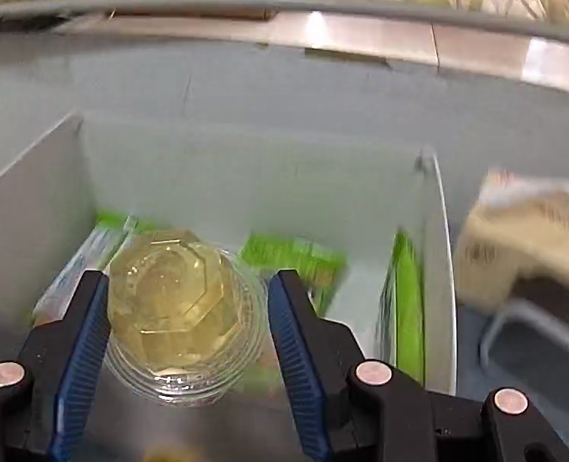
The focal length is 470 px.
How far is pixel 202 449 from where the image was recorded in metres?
0.223

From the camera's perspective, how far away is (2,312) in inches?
11.96

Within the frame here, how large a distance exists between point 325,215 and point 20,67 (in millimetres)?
501

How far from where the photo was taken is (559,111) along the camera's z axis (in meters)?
0.429

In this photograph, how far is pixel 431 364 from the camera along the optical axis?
0.734 feet

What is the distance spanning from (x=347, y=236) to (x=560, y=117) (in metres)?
0.277

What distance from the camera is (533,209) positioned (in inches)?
12.86

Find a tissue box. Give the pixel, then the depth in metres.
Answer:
[539,242], 0.315 metres

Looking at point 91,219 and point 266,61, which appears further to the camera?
point 266,61

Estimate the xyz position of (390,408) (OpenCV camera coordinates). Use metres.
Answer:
(0.019, 0.031, 0.077)

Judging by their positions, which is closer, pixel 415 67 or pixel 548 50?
pixel 415 67

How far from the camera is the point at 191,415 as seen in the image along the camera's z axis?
0.199 metres

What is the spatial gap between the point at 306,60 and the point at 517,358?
349 mm

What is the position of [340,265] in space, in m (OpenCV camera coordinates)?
(0.045, 0.028, 0.378)

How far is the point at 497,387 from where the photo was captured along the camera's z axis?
0.312 meters

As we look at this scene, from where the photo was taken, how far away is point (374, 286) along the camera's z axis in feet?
1.249

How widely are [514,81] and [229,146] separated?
11.96 inches

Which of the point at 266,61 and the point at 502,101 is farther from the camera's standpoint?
the point at 266,61
